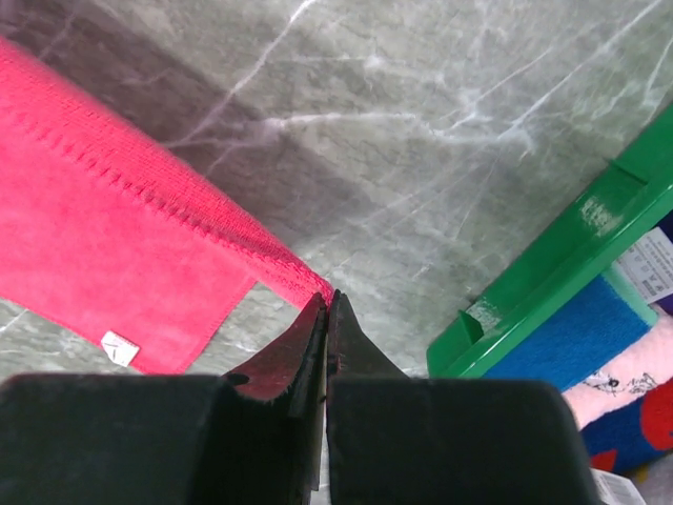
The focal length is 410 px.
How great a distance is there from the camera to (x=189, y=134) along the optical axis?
9.16 inches

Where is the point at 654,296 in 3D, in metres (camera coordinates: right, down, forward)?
(0.149, 0.022, 0.197)

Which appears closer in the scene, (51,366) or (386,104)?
(386,104)

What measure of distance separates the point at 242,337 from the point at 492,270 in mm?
182

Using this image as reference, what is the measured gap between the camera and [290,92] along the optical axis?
0.725ft

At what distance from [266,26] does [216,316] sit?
0.18 m

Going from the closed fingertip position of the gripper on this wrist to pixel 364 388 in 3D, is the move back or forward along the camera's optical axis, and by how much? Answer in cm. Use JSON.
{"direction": "back", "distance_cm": 11.6}

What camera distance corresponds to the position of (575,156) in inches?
9.24

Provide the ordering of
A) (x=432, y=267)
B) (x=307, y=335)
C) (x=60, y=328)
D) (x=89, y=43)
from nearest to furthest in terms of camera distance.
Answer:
(x=307, y=335) → (x=89, y=43) → (x=432, y=267) → (x=60, y=328)

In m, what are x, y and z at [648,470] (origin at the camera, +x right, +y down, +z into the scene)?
(0.203, 0.148, 0.274)

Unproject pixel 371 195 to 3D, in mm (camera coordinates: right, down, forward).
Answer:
(16, -33, 248)

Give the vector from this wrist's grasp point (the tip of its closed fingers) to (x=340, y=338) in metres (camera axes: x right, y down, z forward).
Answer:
(0.004, 0.003, -0.050)

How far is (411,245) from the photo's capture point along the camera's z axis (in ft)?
0.87

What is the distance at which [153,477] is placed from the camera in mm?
29

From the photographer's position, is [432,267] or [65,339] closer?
[432,267]

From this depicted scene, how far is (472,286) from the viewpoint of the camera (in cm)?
27.9

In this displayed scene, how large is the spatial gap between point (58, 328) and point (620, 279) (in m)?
0.36

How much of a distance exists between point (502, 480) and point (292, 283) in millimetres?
135

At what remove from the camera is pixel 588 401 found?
0.825 ft

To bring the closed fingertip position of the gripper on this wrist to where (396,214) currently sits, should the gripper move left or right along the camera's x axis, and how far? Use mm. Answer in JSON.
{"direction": "right", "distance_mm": 37}

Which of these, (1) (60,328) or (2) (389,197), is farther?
(1) (60,328)

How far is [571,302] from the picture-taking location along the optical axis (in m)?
0.21

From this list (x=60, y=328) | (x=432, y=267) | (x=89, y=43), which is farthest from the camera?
(x=60, y=328)

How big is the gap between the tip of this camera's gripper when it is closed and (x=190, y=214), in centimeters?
5.8

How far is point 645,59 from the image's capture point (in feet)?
0.69

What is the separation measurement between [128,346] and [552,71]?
32.7cm

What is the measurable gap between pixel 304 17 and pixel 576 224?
0.18 m
